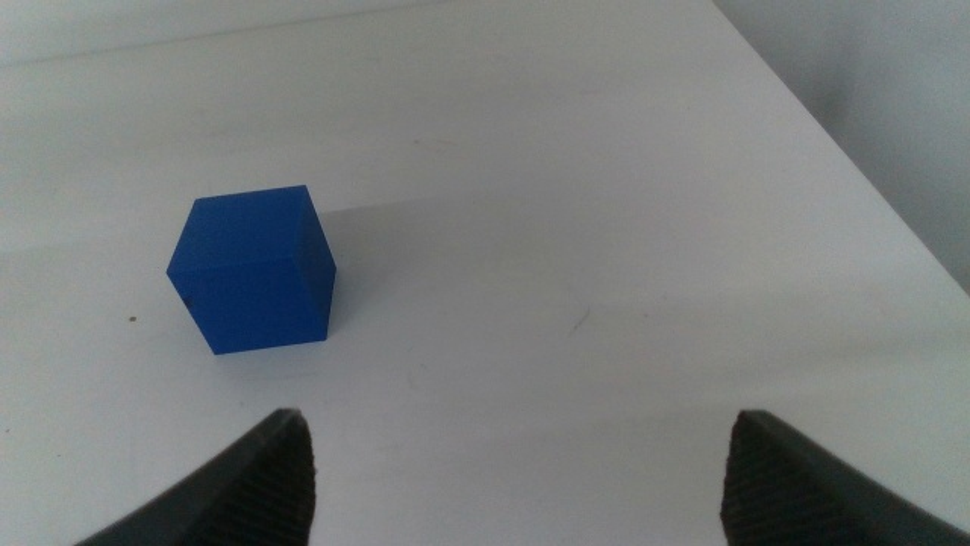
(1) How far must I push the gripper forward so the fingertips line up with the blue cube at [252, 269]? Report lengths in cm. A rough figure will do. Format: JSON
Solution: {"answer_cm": 16}
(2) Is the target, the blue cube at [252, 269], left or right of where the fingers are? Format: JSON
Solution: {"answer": "left"}
